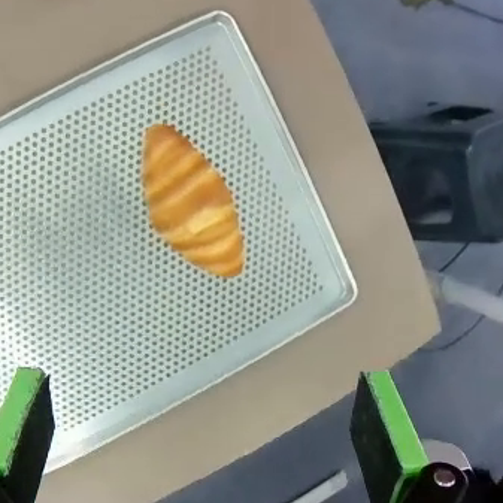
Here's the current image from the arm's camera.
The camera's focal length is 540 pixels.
Could you tell me the width of the croissant? -> about 0.069 meters
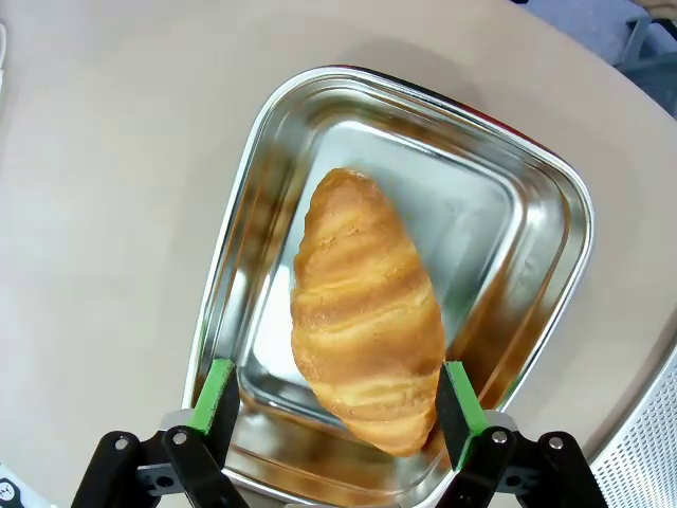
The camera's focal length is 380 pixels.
Could you tell me the width of the bread? -> about 0.062 meters
